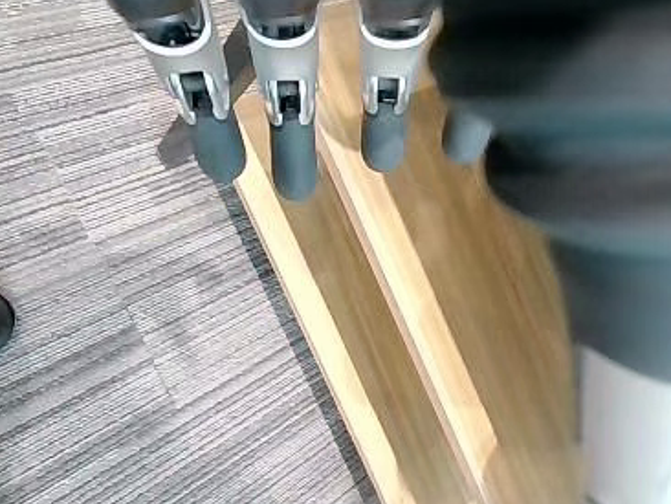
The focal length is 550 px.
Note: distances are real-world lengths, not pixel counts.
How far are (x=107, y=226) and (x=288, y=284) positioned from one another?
0.18 meters

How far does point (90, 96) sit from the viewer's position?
53.5 centimetres

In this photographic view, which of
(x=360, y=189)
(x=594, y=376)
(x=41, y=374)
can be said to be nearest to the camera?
(x=594, y=376)

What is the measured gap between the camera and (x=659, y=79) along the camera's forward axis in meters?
0.04

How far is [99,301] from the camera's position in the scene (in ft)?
1.70

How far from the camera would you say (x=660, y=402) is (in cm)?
6.5

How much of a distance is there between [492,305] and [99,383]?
36.3 centimetres

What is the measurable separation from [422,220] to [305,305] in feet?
0.62

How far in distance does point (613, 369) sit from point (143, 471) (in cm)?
53.9

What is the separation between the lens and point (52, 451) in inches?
19.09

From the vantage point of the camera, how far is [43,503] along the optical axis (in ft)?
1.57

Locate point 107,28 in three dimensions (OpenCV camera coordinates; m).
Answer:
(-0.229, -0.224, 0.550)

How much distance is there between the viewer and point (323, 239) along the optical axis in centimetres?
53.0

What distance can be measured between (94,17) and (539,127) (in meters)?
0.60

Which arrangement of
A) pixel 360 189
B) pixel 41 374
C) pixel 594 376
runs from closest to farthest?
pixel 594 376 < pixel 360 189 < pixel 41 374

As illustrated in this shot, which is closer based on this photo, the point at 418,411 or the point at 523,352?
the point at 523,352

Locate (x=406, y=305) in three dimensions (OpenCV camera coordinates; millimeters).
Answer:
(47, 35, 367)

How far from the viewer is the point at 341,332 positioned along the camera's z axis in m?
0.53

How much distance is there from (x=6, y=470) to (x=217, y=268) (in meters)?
0.26

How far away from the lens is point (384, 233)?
36.4cm

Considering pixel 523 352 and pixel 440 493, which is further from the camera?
pixel 440 493

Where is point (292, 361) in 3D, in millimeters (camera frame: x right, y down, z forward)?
(-48, 122, 609)
